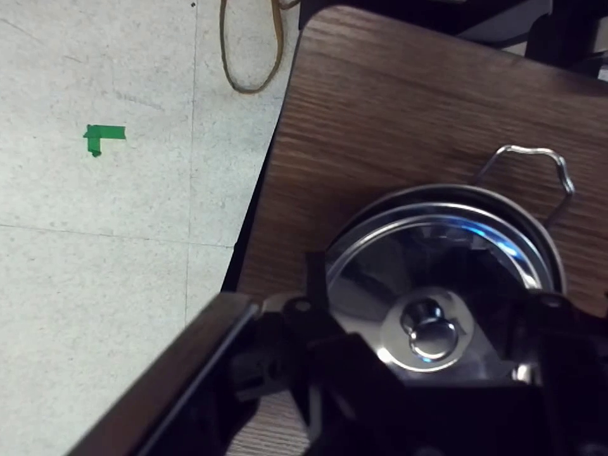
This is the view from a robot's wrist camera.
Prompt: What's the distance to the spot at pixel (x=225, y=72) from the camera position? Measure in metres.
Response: around 0.886 metres

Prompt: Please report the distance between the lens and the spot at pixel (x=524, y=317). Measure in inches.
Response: around 5.3 inches

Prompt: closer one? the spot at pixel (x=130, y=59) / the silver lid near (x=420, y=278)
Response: the silver lid near (x=420, y=278)

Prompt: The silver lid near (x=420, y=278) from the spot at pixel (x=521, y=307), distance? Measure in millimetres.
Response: around 36 millimetres

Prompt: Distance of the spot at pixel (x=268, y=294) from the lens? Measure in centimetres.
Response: around 20.8 centimetres

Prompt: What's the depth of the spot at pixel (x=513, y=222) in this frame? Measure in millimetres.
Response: around 165 millimetres

